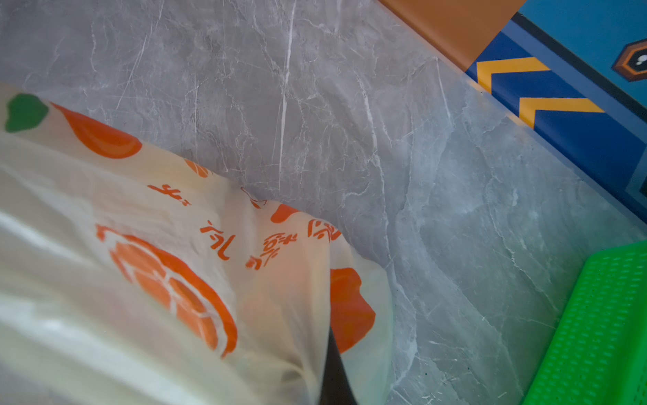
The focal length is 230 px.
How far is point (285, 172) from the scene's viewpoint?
0.298m

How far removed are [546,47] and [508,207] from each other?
0.658 ft

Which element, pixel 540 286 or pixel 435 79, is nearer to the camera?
pixel 540 286

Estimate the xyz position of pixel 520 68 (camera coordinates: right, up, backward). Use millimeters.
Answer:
(285, 182, -339)

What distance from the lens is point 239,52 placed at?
333 millimetres

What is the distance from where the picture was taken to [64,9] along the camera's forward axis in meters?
0.321

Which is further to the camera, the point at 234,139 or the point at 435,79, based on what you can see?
the point at 435,79

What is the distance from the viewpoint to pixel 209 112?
1.005 ft

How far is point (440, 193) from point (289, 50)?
293 mm

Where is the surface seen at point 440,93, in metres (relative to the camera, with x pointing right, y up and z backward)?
(0.177, 0.156, -0.353)

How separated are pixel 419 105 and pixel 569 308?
295 millimetres

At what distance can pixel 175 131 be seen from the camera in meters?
0.295

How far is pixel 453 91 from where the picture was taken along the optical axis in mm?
356

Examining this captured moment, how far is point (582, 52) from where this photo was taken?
0.939 feet

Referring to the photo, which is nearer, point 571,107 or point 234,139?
point 234,139

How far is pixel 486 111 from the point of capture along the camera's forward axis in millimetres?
354

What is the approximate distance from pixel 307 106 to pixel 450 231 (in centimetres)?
24.7

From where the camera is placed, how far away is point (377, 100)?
1.110ft

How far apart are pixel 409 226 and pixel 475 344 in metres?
0.141

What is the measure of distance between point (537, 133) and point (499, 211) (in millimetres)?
173

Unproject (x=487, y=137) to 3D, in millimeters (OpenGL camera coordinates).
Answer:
(238, 89, -343)
